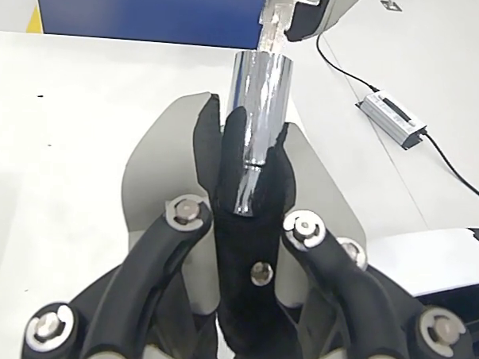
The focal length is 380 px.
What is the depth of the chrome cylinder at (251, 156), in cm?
11.4
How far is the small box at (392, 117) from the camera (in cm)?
156.3
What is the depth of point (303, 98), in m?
1.638
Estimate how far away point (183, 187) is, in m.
0.092
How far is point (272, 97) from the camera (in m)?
0.115
